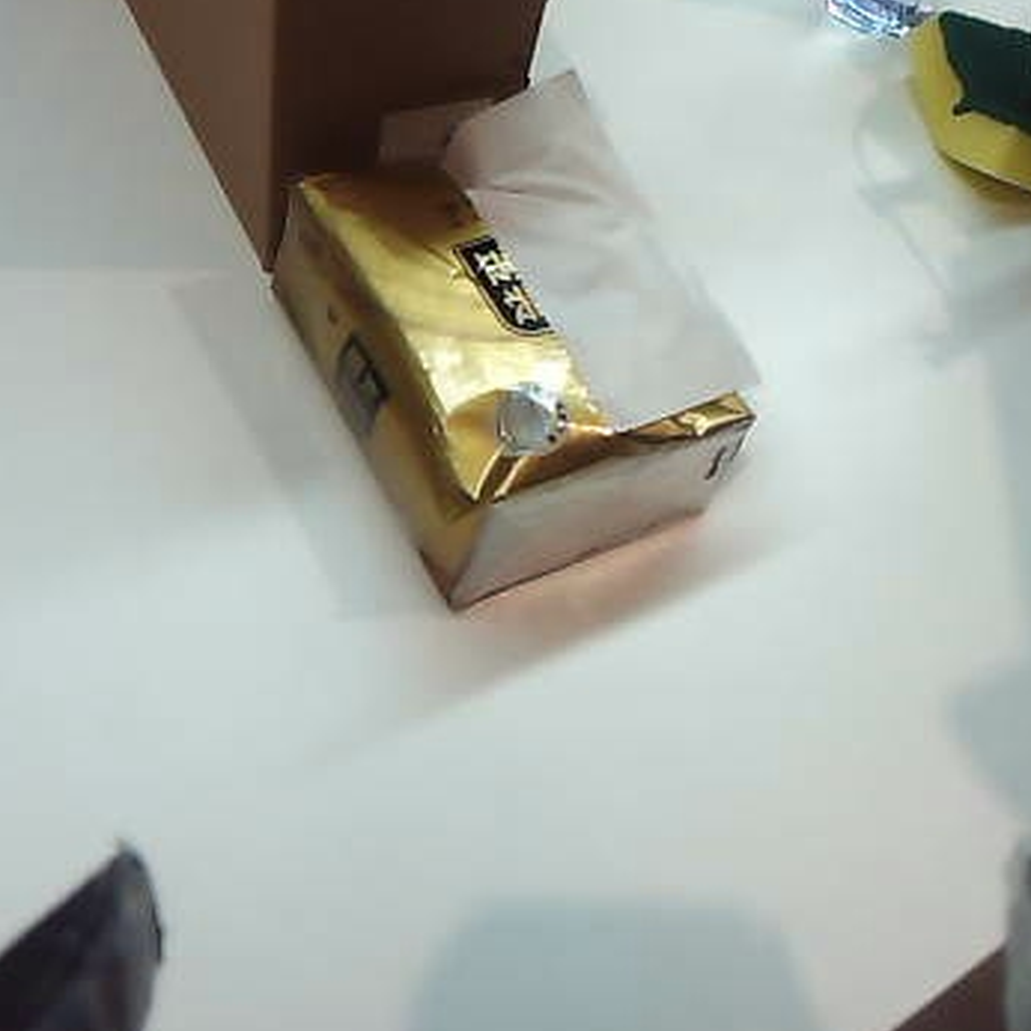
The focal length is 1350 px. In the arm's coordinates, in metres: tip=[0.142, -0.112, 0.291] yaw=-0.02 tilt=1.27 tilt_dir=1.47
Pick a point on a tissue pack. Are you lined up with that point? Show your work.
Tissue pack: pixel (514, 376)
Where the gripper would land, going straight down: below the picture
Gap right in the picture ≈ -0.001 m
Gap up in the picture ≈ 0.231 m
Picture right, in the arm's axes = (cos(yaw), sin(yaw)) = (cos(-0.02), sin(-0.02)) = (1.000, -0.020)
Picture up, in the arm's axes = (-sin(yaw), cos(yaw)) = (0.020, 1.000)
Move = gap right × picture right + gap up × picture up = -0.001 × (1.000, -0.020) + 0.231 × (0.020, 1.000) = (0.004, 0.231) m
Goal = tip + move = (0.142, -0.112) + (0.004, 0.231) = (0.146, 0.119) m
Length of the move = √(0.004² + 0.231²) = 0.231 m
Lined up (within 0.02 m)? 0.231 ≥ 0.02, so no
